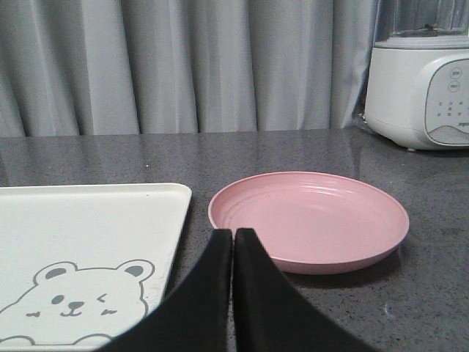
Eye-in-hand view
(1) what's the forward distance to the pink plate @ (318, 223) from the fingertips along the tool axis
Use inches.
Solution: Roughly 9.4 in.
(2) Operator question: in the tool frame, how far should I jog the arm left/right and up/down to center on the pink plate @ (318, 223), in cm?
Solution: Right 9.3 cm, then down 12.8 cm.
